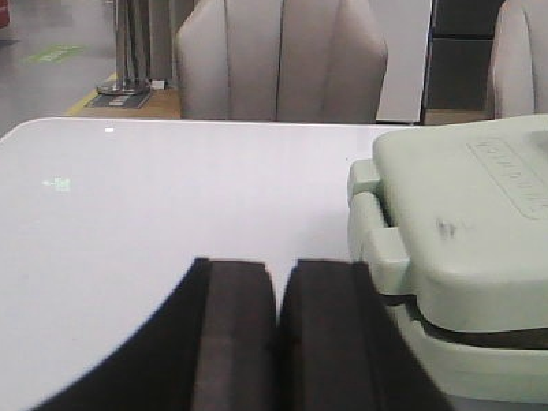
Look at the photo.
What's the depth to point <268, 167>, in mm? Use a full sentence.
Along the camera's viewing axis, point <268, 167> is 778 millimetres out.
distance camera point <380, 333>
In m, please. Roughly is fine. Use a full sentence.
The estimated depth of point <380, 333> from the camera is 0.10 metres.
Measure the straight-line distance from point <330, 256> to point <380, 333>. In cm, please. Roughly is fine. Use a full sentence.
distance from point <330, 256> to point <380, 333> is roughly 49 centimetres
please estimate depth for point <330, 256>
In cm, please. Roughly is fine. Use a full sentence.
Seen from the camera, point <330, 256> lies at a depth of 58 centimetres.
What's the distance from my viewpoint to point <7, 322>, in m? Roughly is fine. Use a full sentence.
The range from the camera to point <7, 322> is 0.48 metres.
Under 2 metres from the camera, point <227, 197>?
Yes
